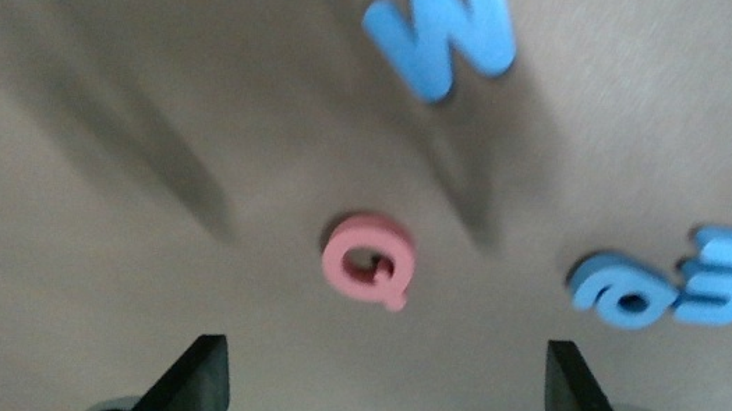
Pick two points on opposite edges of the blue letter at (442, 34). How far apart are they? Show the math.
Actual size ≈ 3.5 cm
Endpoints: (389, 61), (506, 4)
Size in pixels = √((506 - 389)² + (61 - 4)²) = 130 px
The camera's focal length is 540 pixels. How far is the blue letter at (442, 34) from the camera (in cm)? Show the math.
Distance from the camera = focal length · actual size / size in pixels = 540 · 3.5 / 130 = 14.5 cm
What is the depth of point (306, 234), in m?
0.192
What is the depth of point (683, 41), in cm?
15.2
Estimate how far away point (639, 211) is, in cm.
18.0
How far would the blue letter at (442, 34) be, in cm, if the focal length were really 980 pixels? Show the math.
Distance from the camera = focal length · actual size / size in pixels = 980 · 3.5 / 130 = 26.4 cm
